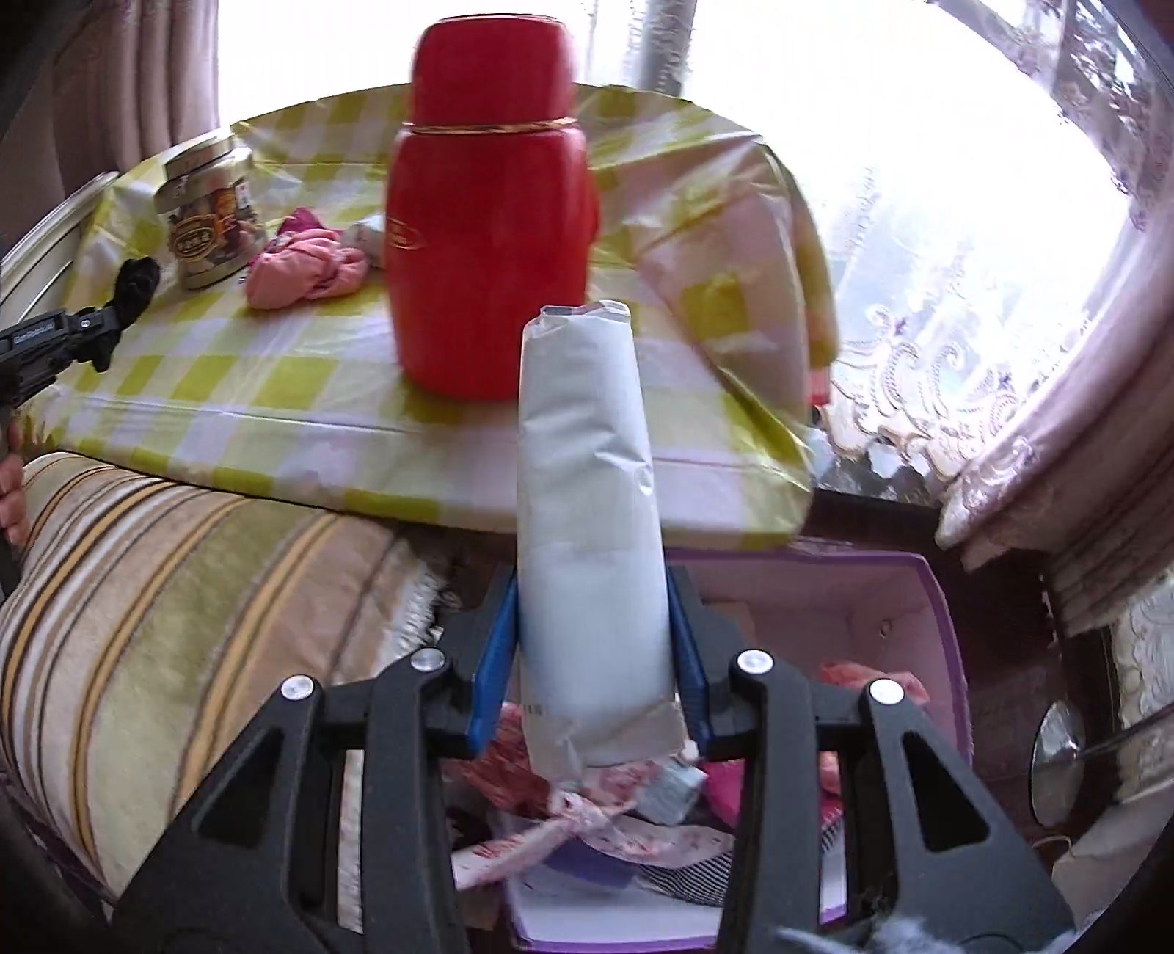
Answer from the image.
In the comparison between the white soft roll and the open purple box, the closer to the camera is the white soft roll.
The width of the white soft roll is 1.4 inches.
